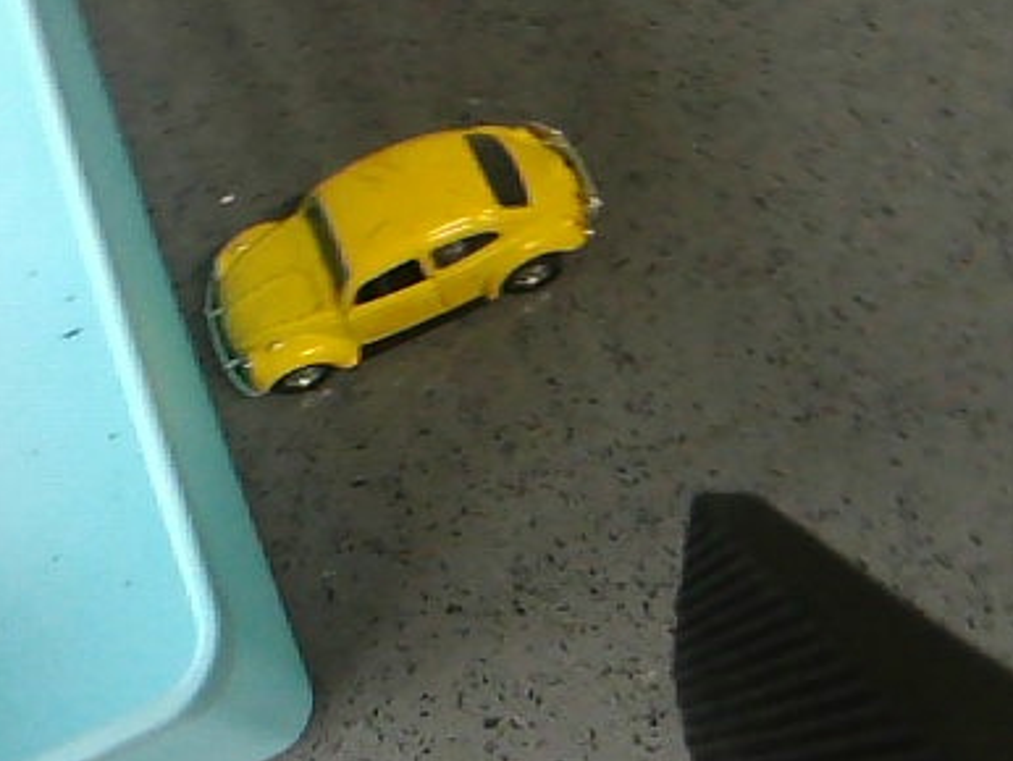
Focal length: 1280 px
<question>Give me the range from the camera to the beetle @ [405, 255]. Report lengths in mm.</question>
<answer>~330 mm</answer>
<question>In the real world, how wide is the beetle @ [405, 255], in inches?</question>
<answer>~2 in</answer>
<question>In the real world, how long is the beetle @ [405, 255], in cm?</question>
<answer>~11 cm</answer>
